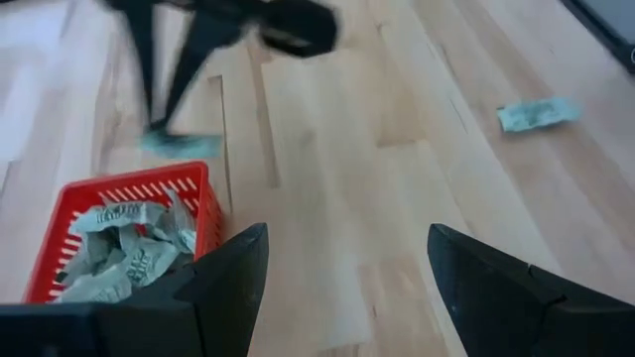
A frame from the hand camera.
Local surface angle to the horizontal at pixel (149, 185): 69 deg
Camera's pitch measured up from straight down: 29 deg
